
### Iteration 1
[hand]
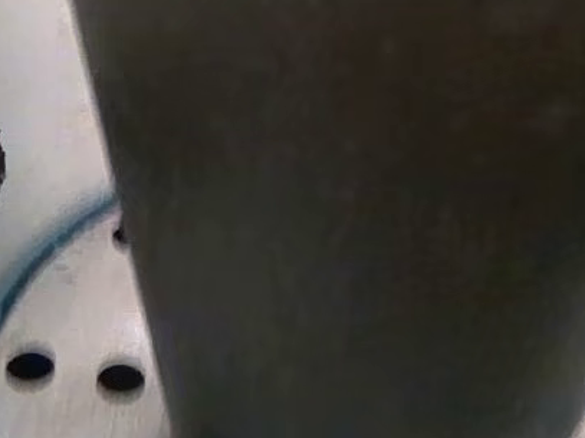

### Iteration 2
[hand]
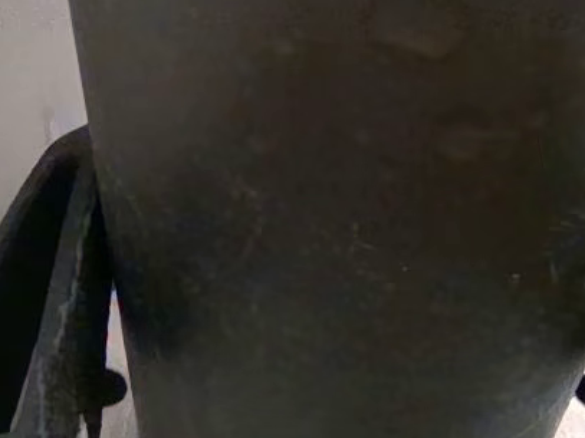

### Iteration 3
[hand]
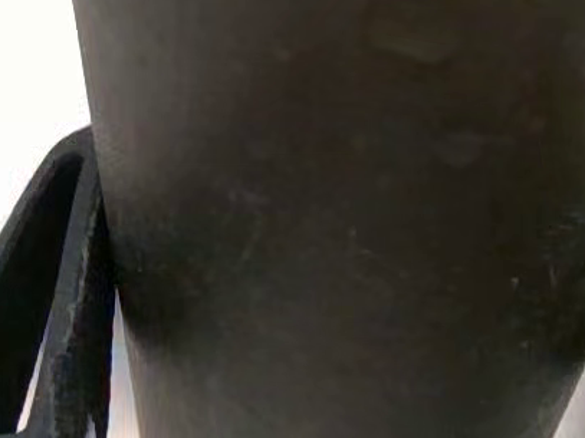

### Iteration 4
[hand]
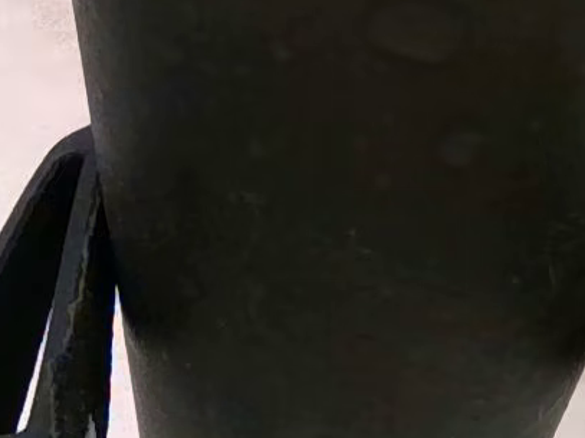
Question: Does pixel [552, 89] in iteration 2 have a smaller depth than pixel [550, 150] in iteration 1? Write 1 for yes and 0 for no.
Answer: 1

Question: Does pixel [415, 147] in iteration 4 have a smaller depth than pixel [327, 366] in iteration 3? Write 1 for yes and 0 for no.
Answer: 1

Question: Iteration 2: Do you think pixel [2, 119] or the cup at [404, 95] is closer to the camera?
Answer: the cup at [404, 95]

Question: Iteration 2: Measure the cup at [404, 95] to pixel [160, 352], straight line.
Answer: 0.037 m

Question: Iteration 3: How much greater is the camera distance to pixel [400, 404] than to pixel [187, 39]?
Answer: 0.029 m

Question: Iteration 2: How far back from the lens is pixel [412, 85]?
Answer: 0.049 m

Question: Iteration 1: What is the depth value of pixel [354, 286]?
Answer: 0.083 m

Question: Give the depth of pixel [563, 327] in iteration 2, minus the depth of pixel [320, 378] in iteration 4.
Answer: -0.031 m

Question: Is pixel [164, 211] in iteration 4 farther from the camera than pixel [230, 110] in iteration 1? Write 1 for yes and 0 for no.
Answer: 1

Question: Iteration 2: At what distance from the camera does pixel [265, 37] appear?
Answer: 0.049 m

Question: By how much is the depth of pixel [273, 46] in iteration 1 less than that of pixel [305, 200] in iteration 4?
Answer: 0.020 m

